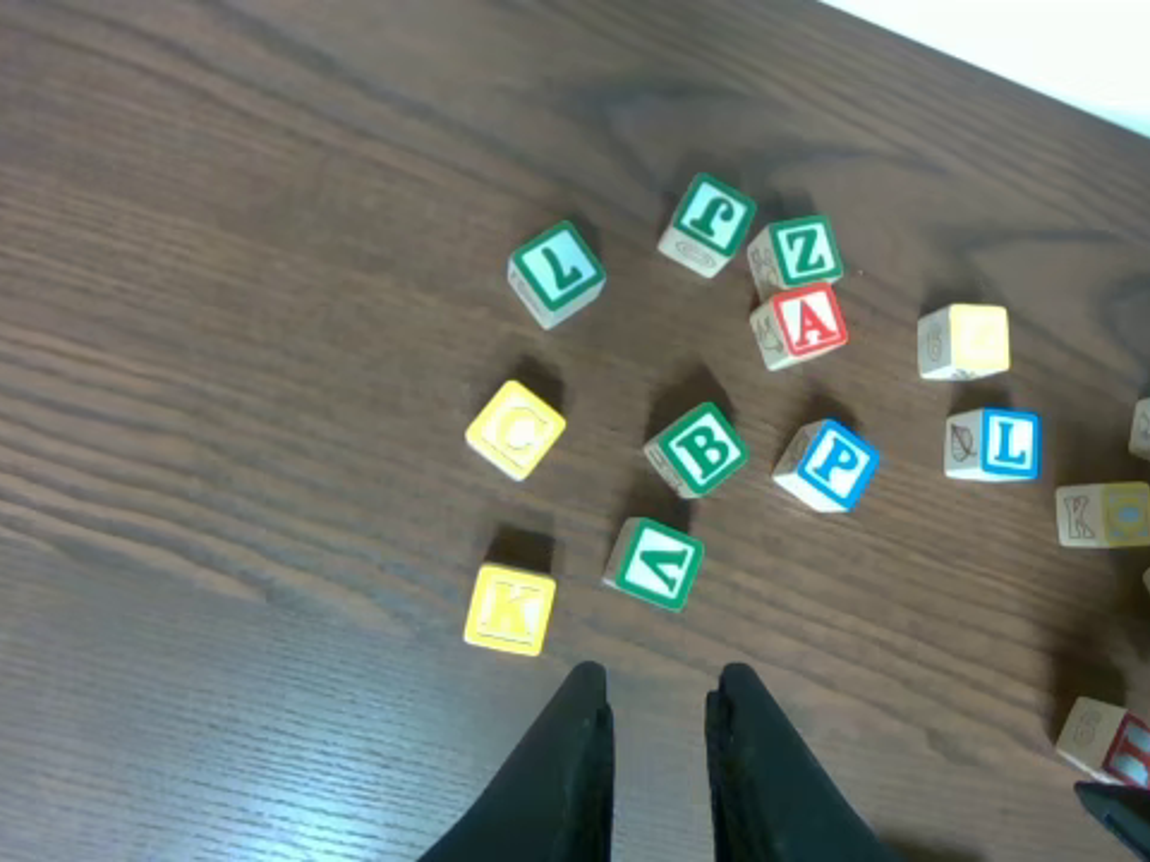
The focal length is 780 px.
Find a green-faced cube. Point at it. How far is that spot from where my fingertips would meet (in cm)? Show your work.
Where the fingertips would meet: pixel (647, 707), depth ~ 9.5 cm
Green-faced cube: pixel (557, 274), depth ~ 32.1 cm
Forward = object depth - fingertip depth = 32.1 - 9.5 = 22.6 cm
Right of the fingertips ~ -4.0 cm
Down from the fingertips ~ -9.9 cm
Straight-line distance = sqrt(forward**2 + right**2 + down**2) = sqrt(22.6**2 + (-4.0)**2 + (-9.9)**2) = 25.0 cm
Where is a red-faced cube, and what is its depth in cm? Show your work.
Position in the image: (796, 322)
Edges: (759, 338), (838, 312)
Apparent size = sqrt((838 - 759)**2 + (338 - 312)**2) = 83 px
Actual size ~ 3.7 cm
Distance = focal length * actual size / apparent size = 780 * 3.7 / 83 = 34.8 cm
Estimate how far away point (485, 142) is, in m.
0.352
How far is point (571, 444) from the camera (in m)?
0.344
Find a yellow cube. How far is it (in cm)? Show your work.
Position in the image: (518, 427)
Edges: (492, 460), (539, 400)
Apparent size = sqrt((539 - 492)**2 + (460 - 400)**2) = 76 px
Actual size ~ 3.0 cm
Distance = focal length * actual size / apparent size = 780 * 3.0 / 76 = 30.8 cm
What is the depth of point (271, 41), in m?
0.338
